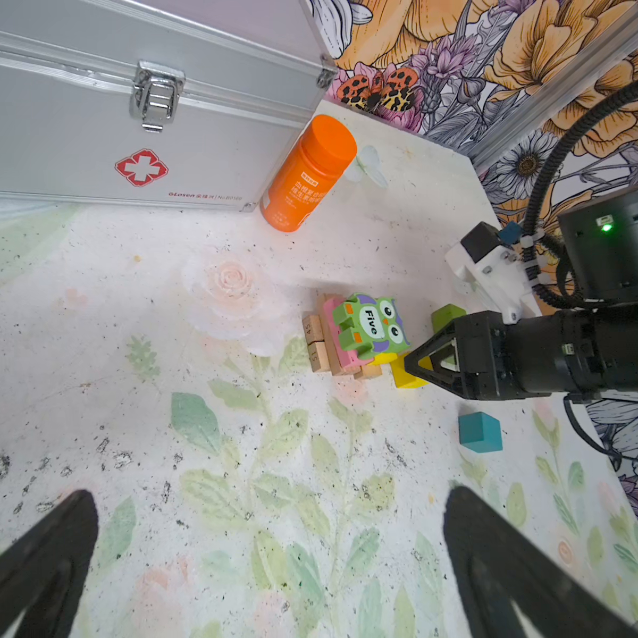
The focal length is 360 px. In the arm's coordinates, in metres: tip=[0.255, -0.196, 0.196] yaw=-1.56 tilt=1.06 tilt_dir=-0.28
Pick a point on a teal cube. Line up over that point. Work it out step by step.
Teal cube: pixel (479, 426)
Going straight down, the gripper lands at: (143, 524)
Gap right in the image ≈ 0.331 m
Gap up in the image ≈ 0.083 m
Image right, in the arm's axes = (cos(yaw), sin(yaw)) = (cos(-1.56), sin(-1.56)) = (0.011, -1.000)
Image up, in the arm's axes = (-sin(yaw), cos(yaw)) = (1.000, 0.011)
Move = gap right × image right + gap up × image up = 0.331 × (0.011, -1.000) + 0.083 × (1.000, 0.011) = (0.087, -0.330) m
New position = tip + move = (0.255, -0.196) + (0.087, -0.330) = (0.342, -0.526) m
Length of the move = √(0.087² + (-0.330)²) = 0.341 m
Already lined up (within 0.02 m)? 0.341 ≥ 0.02, so no
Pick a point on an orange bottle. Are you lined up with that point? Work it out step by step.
Orange bottle: pixel (323, 153)
Going straight down, the gripper lands at: (143, 524)
Gap right in the image ≈ 0.091 m
Gap up in the image ≈ 0.267 m
Image right, in the arm's axes = (cos(yaw), sin(yaw)) = (cos(-1.56), sin(-1.56)) = (0.011, -1.000)
Image up, in the arm's axes = (-sin(yaw), cos(yaw)) = (1.000, 0.011)
Move = gap right × image right + gap up × image up = 0.091 × (0.011, -1.000) + 0.267 × (1.000, 0.011) = (0.268, -0.088) m
New position = tip + move = (0.255, -0.196) + (0.268, -0.088) = (0.523, -0.284) m
Length of the move = √(0.268² + (-0.088)²) = 0.282 m
Lined up (within 0.02 m)? 0.282 ≥ 0.02, so no
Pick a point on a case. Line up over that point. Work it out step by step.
Case: pixel (82, 100)
Going straight down, the gripper lands at: (143, 524)
Gap right in the image ≈ -0.093 m
Gap up in the image ≈ 0.217 m
Image right, in the arm's axes = (cos(yaw), sin(yaw)) = (cos(-1.56), sin(-1.56)) = (0.011, -1.000)
Image up, in the arm's axes = (-sin(yaw), cos(yaw)) = (1.000, 0.011)
Move = gap right × image right + gap up × image up = -0.093 × (0.011, -1.000) + 0.217 × (1.000, 0.011) = (0.216, 0.095) m
New position = tip + move = (0.255, -0.196) + (0.216, 0.095) = (0.471, -0.101) m
Length of the move = √(0.216² + 0.095²) = 0.236 m
Already lined up (within 0.02 m)? 0.236 ≥ 0.02, so no
